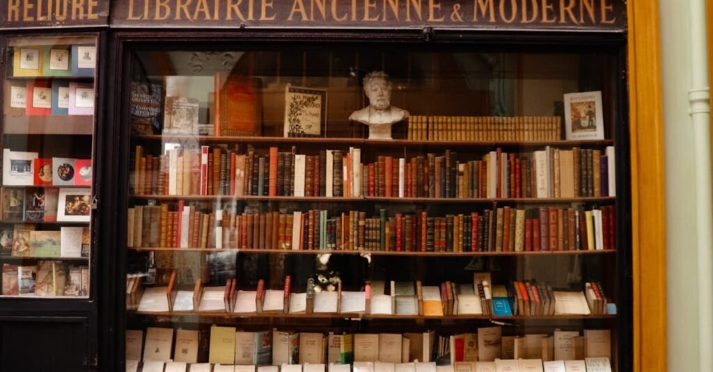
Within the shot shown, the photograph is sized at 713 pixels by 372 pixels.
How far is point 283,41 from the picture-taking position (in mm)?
3744

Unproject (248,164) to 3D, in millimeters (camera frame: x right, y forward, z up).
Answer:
(-719, 4008, 143)

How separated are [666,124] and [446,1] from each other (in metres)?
1.52

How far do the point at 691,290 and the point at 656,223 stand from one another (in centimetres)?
43

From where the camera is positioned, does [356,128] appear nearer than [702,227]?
No

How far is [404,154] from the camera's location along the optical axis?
13.2ft

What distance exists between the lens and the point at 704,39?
137 inches

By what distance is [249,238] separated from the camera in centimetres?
397

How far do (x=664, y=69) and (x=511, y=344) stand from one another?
77.0 inches

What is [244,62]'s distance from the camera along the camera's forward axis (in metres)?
3.99

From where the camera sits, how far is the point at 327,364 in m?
3.88

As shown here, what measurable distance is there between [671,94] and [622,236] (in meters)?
0.90

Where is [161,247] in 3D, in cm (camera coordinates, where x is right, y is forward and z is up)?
(-127, 393, -40)

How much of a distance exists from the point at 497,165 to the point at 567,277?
865mm

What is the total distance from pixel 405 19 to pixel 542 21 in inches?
33.1

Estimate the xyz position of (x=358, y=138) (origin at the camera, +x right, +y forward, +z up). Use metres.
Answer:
(0.01, 4.07, 0.32)

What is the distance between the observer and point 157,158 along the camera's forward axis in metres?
3.96

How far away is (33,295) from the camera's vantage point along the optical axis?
367 centimetres

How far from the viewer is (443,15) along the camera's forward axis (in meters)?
3.73
